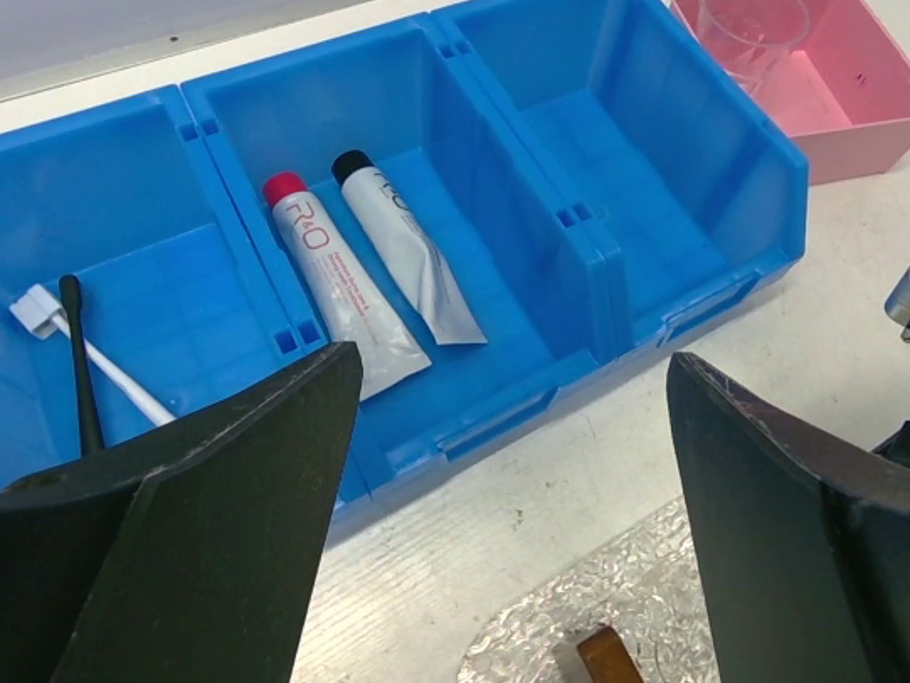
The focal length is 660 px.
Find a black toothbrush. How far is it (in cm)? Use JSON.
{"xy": [68, 286], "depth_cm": 38.3}
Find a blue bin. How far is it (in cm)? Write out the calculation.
Position in the image: (111, 194)
Edge pixels: (32, 127), (133, 376)
Size in pixels = √((133 − 32)² + (376 − 127)²) = 269 px
Real size ≈ 14.5 cm
Distance from the camera = focal length × real size / size in pixels = 660 × 14.5 / 269 = 35.6 cm
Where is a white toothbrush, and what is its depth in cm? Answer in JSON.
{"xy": [37, 308], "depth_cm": 37.8}
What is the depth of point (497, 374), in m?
0.416
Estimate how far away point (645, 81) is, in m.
0.477
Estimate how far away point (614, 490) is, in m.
0.395
